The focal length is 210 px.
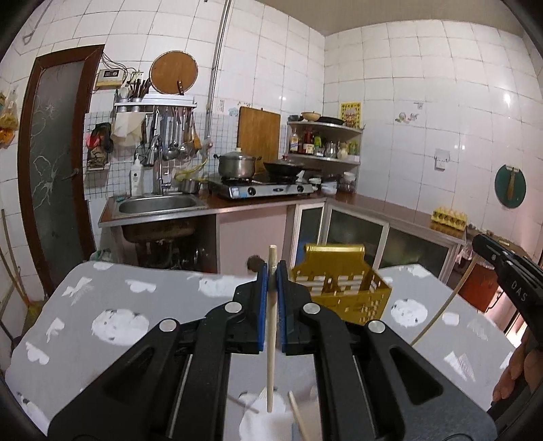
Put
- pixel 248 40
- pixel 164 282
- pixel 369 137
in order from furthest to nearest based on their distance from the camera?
pixel 369 137 → pixel 248 40 → pixel 164 282

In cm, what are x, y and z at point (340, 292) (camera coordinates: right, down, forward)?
(12.1, 13.4, 33.9)

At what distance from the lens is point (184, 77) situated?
1187mm

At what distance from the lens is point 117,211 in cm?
86.4

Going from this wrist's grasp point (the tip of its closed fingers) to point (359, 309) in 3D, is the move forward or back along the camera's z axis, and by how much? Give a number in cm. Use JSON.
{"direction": "forward", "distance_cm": 13.7}

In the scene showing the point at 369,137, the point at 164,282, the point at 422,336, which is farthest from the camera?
the point at 369,137

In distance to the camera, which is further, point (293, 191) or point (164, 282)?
point (293, 191)

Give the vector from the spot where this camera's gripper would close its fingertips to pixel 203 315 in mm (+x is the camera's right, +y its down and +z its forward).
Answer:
(-128, 152, 217)

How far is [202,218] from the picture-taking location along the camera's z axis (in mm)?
1191

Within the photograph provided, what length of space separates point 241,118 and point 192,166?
57.0 cm

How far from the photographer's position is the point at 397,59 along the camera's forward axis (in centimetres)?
132.3

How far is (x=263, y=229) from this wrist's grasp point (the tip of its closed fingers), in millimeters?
1241

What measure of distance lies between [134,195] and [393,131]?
7.157ft

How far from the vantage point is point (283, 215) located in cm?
145.8

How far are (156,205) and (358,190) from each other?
179.3cm

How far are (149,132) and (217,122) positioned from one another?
0.542 meters

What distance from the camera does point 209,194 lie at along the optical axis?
1373 millimetres

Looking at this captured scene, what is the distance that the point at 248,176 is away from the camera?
135.3 centimetres

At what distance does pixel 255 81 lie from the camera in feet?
5.163

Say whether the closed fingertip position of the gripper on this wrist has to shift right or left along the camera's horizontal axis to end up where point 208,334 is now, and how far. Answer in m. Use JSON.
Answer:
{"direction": "left", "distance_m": 0.020}

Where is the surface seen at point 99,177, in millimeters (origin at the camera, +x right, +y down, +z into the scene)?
(-1161, -261, 1050)

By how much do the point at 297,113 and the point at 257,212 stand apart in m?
1.276

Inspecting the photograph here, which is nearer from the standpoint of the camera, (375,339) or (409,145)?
(375,339)

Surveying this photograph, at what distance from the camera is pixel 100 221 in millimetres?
709

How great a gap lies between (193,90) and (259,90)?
0.614 meters

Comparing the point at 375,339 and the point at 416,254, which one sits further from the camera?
the point at 416,254

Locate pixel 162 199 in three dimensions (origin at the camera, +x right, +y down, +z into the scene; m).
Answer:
(-0.671, -0.100, 1.171)
